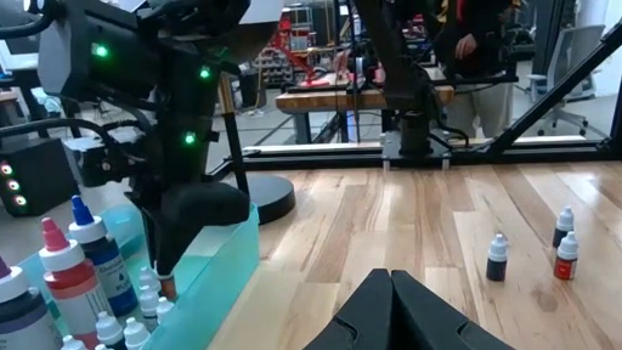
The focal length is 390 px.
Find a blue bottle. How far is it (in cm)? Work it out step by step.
Location: (86, 229)
Edge pixels: (72, 198), (132, 309)
Size in pixels = √((132 − 72)² + (309 − 198)²) = 126 px
Actual size ≈ 11.9 cm
Distance from the camera = focal length × actual size / size in pixels = 390 × 11.9 / 126 = 36.8 cm
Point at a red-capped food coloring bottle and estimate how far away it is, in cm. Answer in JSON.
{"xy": [71, 275], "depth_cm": 31.0}
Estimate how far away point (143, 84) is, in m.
0.308
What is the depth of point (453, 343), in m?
0.066
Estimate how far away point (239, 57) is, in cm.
48.1
